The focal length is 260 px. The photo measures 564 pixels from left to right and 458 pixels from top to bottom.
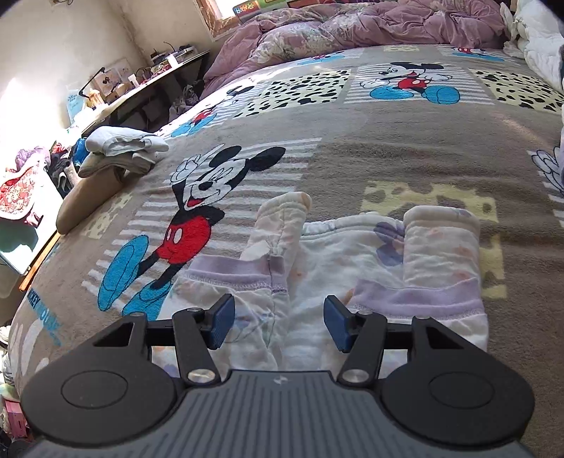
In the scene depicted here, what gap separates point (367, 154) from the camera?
0.999ft

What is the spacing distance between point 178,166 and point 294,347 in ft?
1.52

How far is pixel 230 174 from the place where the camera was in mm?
384

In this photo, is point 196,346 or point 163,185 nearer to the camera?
point 196,346

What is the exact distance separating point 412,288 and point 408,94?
0.43 m

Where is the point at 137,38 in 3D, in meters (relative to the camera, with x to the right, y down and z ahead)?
(-1.179, -1.666, 1.469)

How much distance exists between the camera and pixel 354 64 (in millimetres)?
664

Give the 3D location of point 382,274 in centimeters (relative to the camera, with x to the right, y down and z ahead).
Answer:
(7.6, 2.7, 17.9)

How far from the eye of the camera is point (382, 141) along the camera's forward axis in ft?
1.03

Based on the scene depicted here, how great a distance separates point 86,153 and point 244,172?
1.19 m

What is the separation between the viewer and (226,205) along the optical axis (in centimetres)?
33.2

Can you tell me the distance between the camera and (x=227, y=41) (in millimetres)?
1216

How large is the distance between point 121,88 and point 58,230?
1.44 m

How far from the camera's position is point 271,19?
1065mm

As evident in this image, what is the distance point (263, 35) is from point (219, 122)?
0.92m

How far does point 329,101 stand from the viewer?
0.48 meters

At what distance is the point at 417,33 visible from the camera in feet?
2.43

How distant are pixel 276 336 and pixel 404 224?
132mm

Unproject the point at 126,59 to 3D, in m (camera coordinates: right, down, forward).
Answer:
(-1.235, -1.448, 1.491)

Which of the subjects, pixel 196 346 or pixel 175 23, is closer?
pixel 196 346

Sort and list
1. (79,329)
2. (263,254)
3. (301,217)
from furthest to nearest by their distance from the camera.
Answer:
(79,329), (301,217), (263,254)

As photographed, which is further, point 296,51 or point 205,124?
point 296,51

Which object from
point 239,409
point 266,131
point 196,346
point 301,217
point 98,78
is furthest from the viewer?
point 98,78
